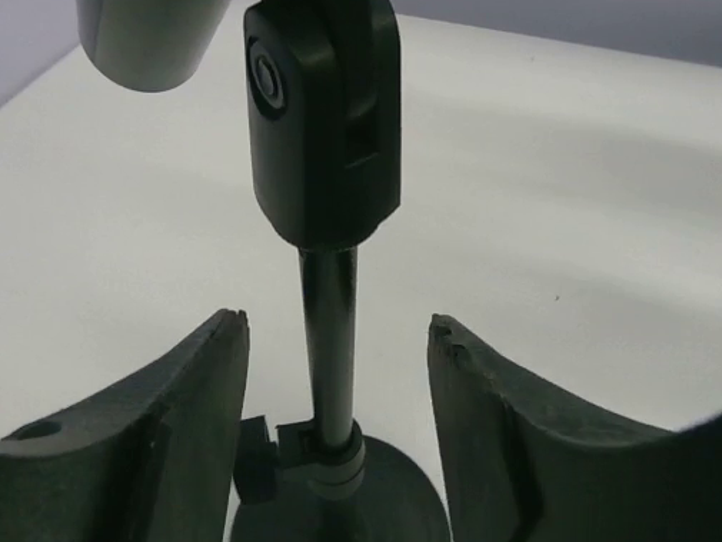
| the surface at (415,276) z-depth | 0.40m |
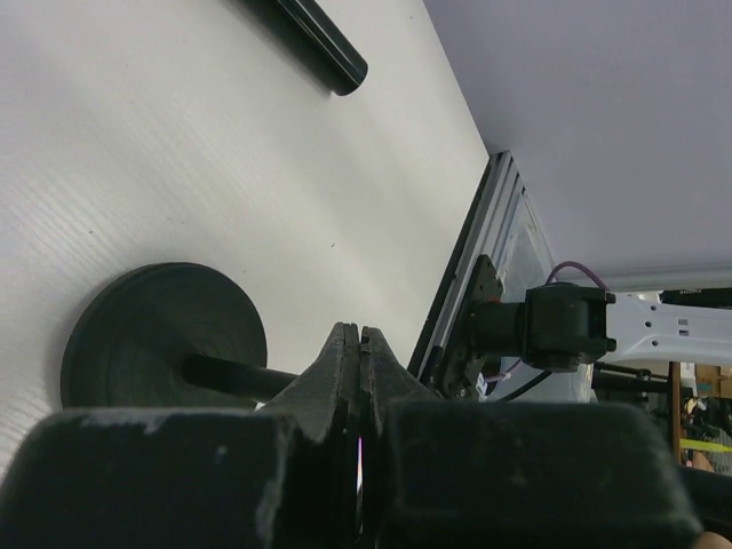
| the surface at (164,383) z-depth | 0.23m |
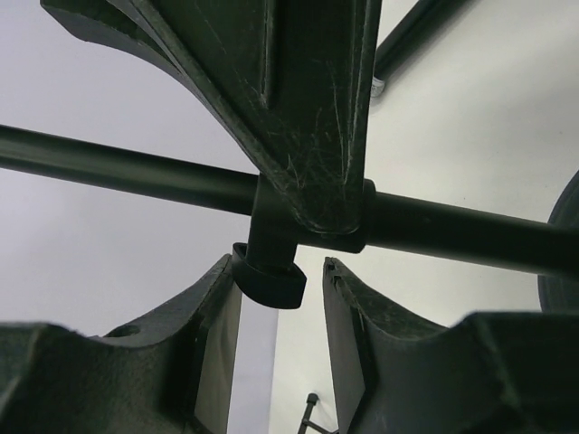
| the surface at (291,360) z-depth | 0.65m |
